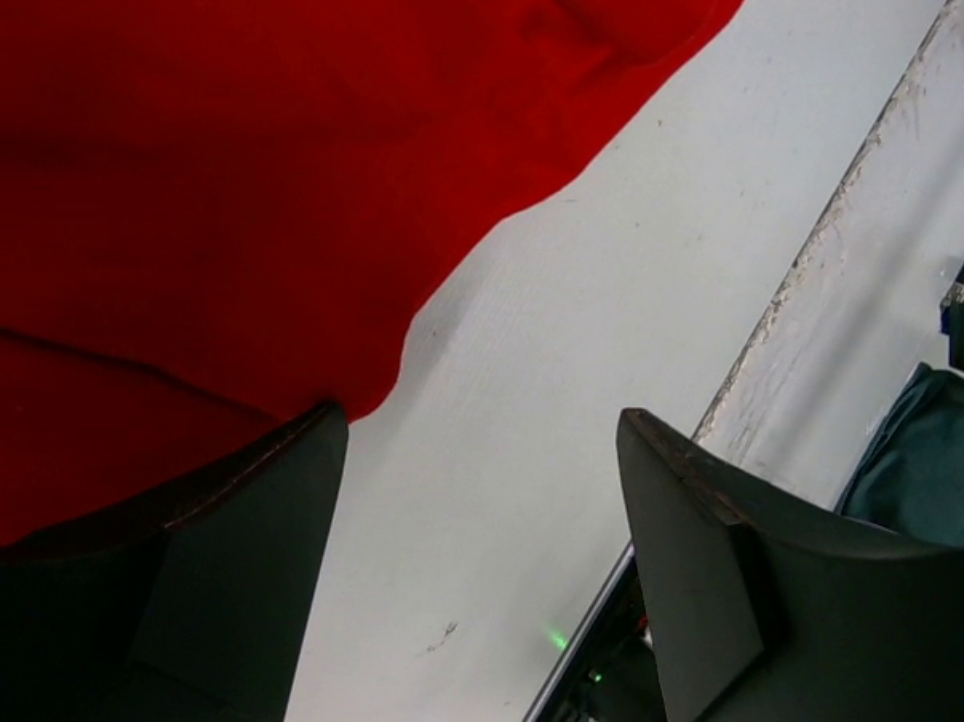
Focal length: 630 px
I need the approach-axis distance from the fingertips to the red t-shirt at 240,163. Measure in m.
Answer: 0.015
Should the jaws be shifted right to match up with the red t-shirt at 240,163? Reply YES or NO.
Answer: NO.
